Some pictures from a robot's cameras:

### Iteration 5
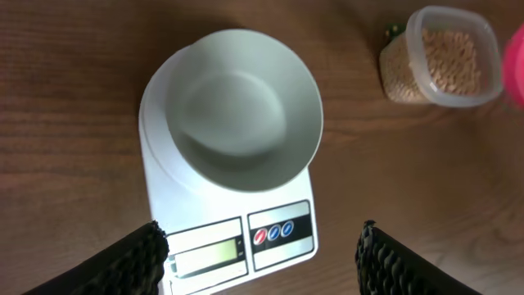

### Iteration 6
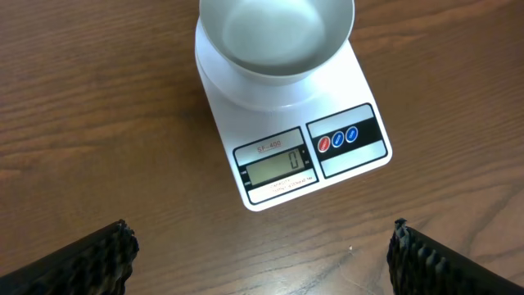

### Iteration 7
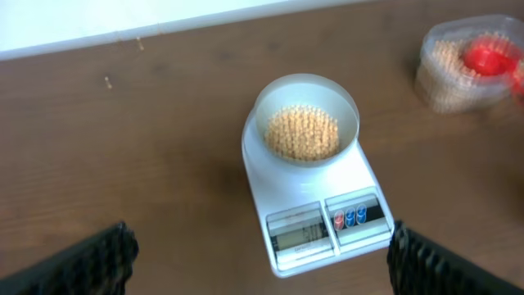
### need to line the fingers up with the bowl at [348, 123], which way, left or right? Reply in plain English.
With respect to the fingers, the bowl at [348, 123] is located on the right.

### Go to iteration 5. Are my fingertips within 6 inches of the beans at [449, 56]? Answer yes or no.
No.

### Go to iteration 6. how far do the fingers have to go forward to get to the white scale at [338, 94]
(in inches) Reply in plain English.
For the fingertips to be even with the white scale at [338, 94], the arm must advance 7.2 inches.

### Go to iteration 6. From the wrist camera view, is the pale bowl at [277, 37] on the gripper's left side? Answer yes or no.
No.

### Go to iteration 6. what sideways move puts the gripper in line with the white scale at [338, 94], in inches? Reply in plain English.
Measured left/right from the fingertips, the white scale at [338, 94] sits 2.8 inches to the right.

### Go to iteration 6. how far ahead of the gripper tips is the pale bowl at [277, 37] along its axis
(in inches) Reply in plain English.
Counting only the direction the gripper points, the pale bowl at [277, 37] is ahead of the jaw tips by 7.6 inches.

